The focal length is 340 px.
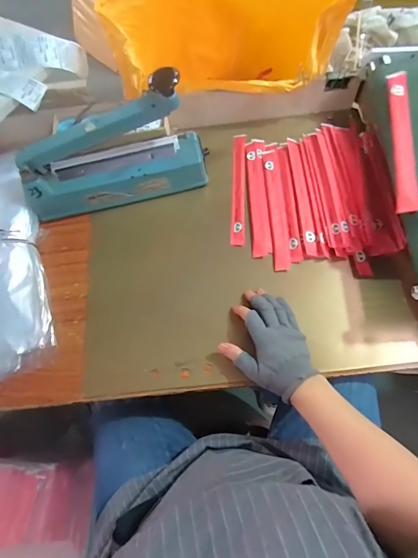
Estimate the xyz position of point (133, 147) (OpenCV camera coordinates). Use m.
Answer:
(-0.124, -0.215, 0.555)

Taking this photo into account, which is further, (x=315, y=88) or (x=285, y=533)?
(x=315, y=88)

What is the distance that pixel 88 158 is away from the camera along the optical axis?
0.555 meters

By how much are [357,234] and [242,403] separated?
51.5cm

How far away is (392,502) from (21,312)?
0.525 m

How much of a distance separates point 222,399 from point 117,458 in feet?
1.203

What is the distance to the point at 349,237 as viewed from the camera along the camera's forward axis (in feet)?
1.764

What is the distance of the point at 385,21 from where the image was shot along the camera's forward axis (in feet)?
2.645

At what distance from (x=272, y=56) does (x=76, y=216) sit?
624mm

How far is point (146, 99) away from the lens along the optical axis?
0.470m

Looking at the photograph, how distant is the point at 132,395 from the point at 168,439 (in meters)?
0.112

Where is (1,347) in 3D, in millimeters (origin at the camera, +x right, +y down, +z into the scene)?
(-311, 102, 507)

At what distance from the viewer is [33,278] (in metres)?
0.538

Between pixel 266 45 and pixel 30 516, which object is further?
pixel 266 45

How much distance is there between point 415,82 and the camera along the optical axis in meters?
0.524

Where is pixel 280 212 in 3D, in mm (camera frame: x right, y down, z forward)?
(122, -112, 576)

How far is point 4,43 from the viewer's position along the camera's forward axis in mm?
567

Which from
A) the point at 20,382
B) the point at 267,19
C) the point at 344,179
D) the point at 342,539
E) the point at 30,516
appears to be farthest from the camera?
the point at 267,19

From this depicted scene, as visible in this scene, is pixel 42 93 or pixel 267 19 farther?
pixel 267 19

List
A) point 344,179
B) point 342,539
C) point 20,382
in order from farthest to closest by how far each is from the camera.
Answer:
point 344,179 > point 20,382 > point 342,539

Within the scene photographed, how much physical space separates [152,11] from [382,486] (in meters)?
0.850

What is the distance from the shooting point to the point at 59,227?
613 mm

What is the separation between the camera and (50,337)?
524 mm
